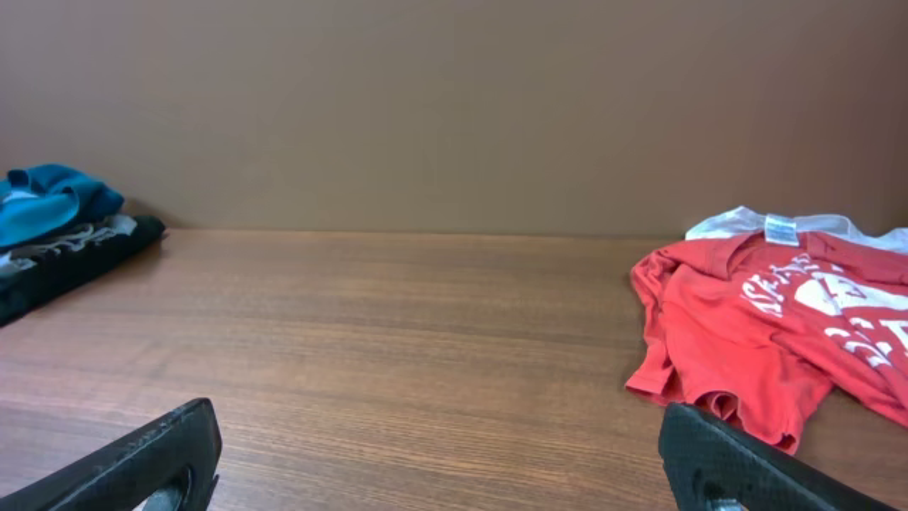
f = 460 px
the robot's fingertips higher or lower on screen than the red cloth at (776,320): lower
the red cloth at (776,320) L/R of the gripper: right
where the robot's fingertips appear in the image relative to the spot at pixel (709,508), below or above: above
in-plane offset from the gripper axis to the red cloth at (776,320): right by 10.9 inches, down by 5.6 inches
